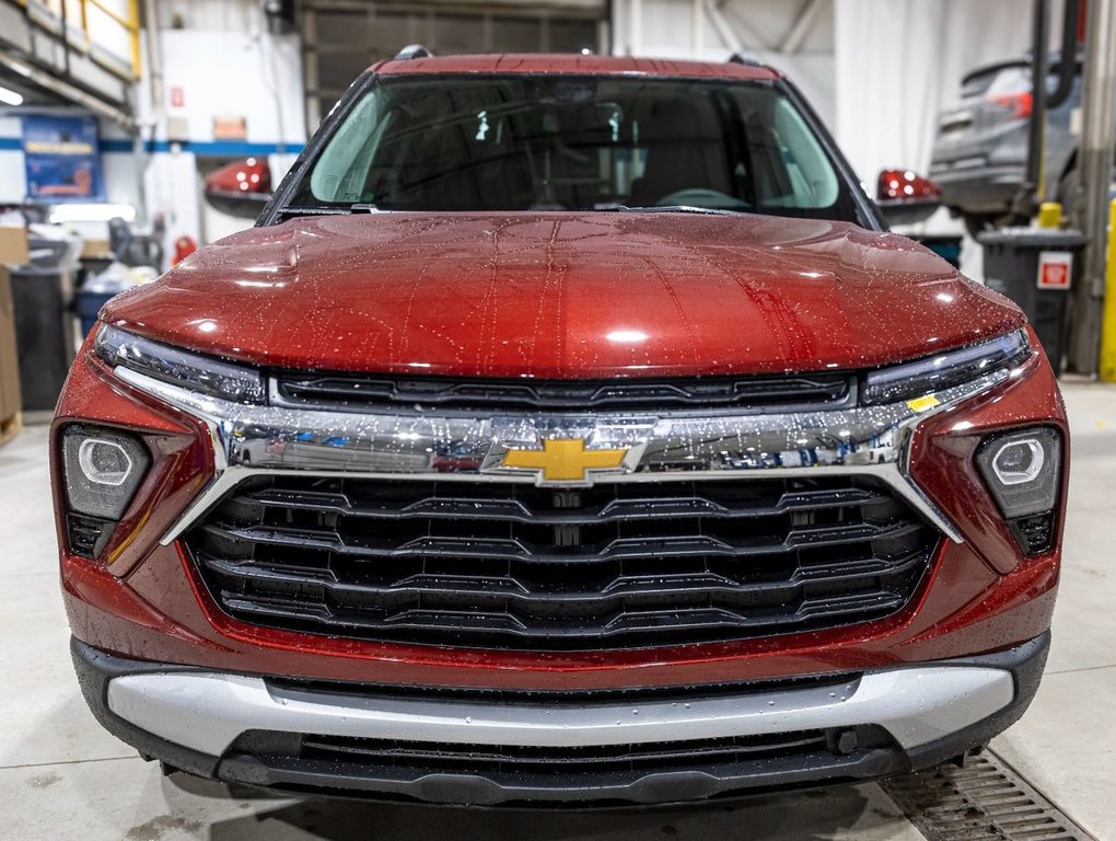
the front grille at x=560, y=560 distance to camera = 2.50 m
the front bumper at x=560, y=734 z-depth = 2.49 m
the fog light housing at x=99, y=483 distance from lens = 2.59 m
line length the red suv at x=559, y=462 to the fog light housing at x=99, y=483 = 0.80 m
